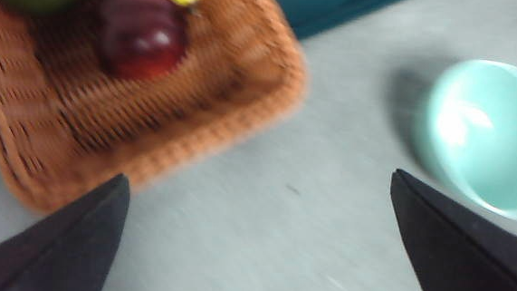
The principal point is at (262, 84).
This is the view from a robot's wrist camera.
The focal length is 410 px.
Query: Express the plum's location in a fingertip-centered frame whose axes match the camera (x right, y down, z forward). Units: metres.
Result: [-0.077, -0.062, 0.138]
